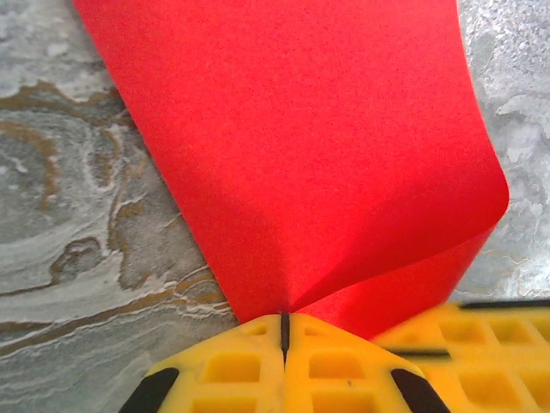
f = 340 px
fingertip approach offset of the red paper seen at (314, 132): 1.4 cm.
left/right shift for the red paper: Right by 0.7 cm.
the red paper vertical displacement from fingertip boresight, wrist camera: Up by 5.2 cm.
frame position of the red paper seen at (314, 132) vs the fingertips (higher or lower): Higher.
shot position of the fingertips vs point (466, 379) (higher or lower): Higher.
